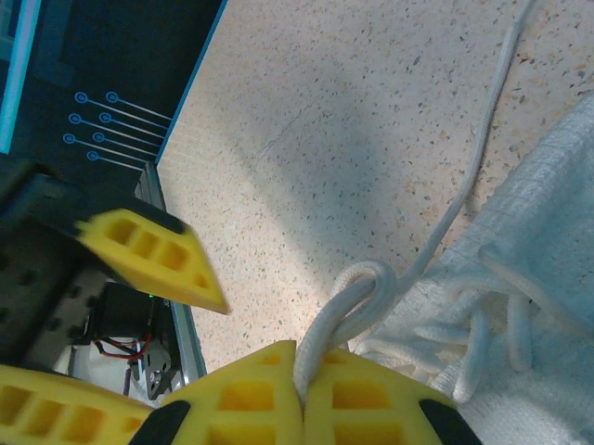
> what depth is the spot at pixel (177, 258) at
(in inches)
It's about 6 inches away.
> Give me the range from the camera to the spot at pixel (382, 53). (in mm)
I'd say 232 millimeters.
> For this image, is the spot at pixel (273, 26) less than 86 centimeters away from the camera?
Yes.
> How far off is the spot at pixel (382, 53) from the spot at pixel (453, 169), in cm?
I get 10 centimeters.
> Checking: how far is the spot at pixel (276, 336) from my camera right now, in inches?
Roughly 10 inches from the viewpoint.
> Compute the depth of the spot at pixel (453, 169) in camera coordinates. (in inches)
It's about 7 inches away.
